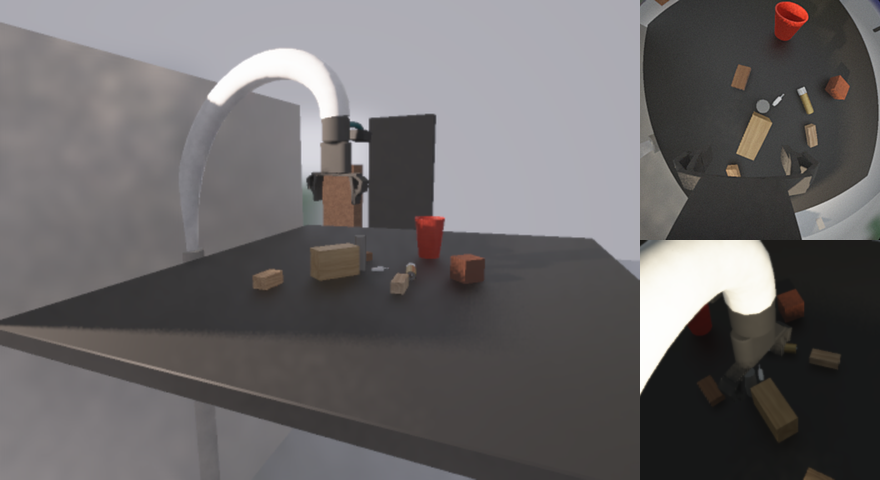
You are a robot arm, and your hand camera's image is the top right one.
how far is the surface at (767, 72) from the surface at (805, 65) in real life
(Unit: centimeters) 11.3
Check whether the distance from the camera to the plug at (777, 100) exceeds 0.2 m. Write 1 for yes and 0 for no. 1
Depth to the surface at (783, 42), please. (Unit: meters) 0.250
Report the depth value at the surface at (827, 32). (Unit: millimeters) 240
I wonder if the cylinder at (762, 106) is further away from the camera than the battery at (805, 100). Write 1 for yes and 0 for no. 0
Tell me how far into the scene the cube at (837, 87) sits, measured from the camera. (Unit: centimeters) 23.0
